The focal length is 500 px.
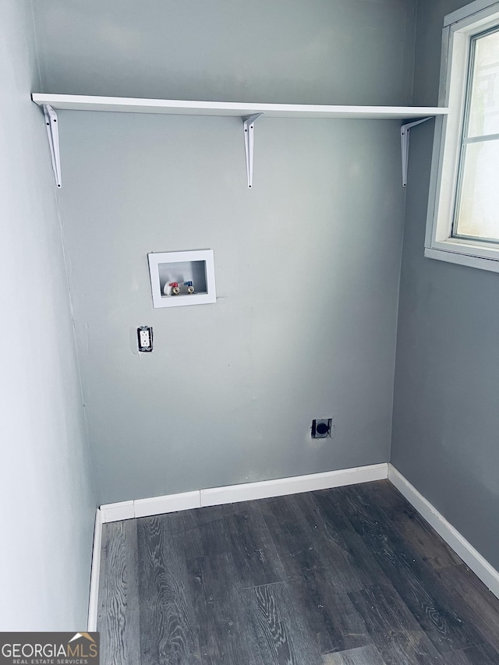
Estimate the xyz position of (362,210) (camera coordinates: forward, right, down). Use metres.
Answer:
(2.38, 0.54, -0.59)

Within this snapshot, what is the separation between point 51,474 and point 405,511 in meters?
1.82

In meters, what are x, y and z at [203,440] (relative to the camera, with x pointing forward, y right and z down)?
(2.45, -0.23, 0.53)

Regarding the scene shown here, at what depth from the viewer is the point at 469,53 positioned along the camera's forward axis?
6.50 ft

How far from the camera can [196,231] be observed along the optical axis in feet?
7.20

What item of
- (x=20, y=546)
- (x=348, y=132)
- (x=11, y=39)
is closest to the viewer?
(x=20, y=546)

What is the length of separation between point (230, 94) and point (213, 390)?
1.33m

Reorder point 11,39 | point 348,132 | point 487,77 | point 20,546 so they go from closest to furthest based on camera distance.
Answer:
point 20,546
point 11,39
point 487,77
point 348,132

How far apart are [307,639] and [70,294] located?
163cm

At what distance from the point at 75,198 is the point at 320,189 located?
108 centimetres

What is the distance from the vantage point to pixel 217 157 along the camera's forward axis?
215 centimetres

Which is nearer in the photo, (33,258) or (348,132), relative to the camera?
(33,258)

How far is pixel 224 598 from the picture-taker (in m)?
1.97

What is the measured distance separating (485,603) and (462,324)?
3.57ft

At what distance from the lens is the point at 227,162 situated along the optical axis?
216 cm

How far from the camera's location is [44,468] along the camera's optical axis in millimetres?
1201

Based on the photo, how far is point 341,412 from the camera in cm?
261

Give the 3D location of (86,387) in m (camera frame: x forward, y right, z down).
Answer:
(2.23, -0.73, 0.25)

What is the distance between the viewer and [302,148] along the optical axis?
2230 mm

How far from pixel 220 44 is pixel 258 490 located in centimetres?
209

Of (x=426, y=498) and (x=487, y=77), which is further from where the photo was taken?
(x=426, y=498)

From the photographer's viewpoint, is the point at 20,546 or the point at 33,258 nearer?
the point at 20,546

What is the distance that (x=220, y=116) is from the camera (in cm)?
210
